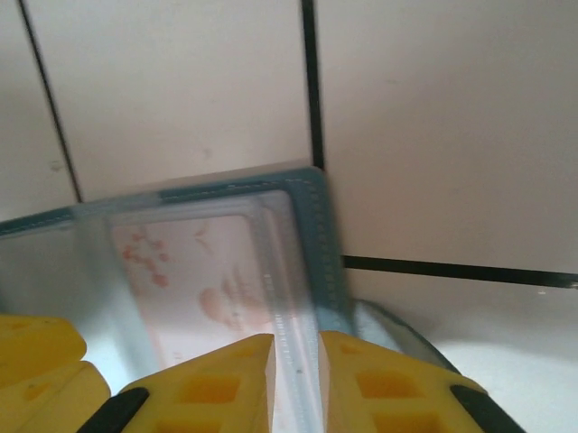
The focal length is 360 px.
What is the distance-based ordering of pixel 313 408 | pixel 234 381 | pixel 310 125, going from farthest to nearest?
1. pixel 313 408
2. pixel 310 125
3. pixel 234 381

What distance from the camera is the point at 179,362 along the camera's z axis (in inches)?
5.51

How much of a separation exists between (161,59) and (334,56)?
0.173ft

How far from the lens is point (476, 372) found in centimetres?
9.9

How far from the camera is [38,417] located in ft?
0.26

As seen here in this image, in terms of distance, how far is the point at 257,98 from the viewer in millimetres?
97

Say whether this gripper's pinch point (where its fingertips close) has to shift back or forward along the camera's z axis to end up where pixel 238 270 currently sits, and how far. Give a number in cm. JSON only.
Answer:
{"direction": "forward", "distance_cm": 2.2}

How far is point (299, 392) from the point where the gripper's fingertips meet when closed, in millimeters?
39

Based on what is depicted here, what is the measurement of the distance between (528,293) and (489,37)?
0.06 metres

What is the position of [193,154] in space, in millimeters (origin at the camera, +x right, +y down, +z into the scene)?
(-30, -21, 111)

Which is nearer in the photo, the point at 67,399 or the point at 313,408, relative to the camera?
the point at 67,399

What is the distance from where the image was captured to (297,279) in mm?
108

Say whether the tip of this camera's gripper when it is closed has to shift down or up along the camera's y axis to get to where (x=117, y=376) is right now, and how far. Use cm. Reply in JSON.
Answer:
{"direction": "down", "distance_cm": 3.7}

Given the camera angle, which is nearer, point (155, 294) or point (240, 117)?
point (240, 117)

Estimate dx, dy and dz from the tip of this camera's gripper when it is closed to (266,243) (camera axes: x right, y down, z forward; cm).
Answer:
(-0.9, -2.8, 1.5)

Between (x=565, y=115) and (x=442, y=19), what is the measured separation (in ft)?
0.11

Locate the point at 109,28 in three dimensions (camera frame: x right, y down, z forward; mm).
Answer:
(-55, -59, 108)

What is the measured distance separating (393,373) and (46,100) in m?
0.14

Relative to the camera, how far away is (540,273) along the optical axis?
84mm

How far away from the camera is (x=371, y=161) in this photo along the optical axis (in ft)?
0.30

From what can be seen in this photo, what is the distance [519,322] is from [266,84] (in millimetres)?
90

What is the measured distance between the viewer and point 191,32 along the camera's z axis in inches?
3.86

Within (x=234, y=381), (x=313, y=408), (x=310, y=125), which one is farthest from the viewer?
(x=313, y=408)

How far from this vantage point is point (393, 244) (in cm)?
9.6

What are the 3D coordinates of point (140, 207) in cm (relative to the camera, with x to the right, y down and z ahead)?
(-5.2, -0.4, 12.6)

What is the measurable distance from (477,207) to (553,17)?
0.04 m

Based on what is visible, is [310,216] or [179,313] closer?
[310,216]
